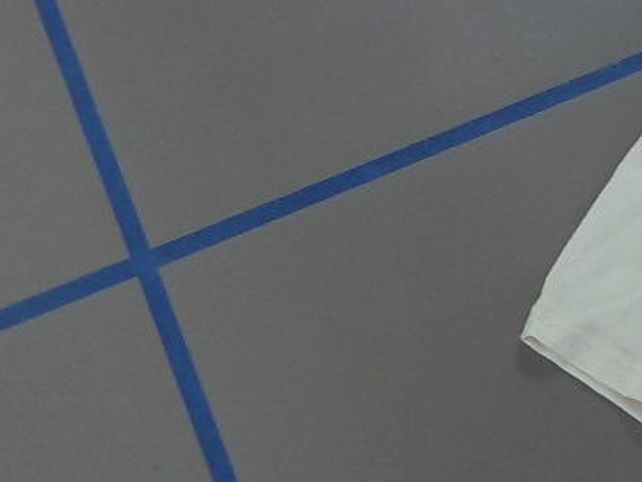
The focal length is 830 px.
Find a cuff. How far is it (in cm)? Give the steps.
Position in the image: (605, 365)
Endpoints: (595, 389), (621, 351)
Size in pixels = √((621 − 595)² + (389 − 351)²) = 46 px
Real size ≈ 2.3 cm
Depth = focal length × real size ÷ size in pixels = 830 × 2.3 ÷ 46 = 41.5 cm
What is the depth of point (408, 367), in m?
0.405
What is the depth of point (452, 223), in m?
0.426
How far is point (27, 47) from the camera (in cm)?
42.4
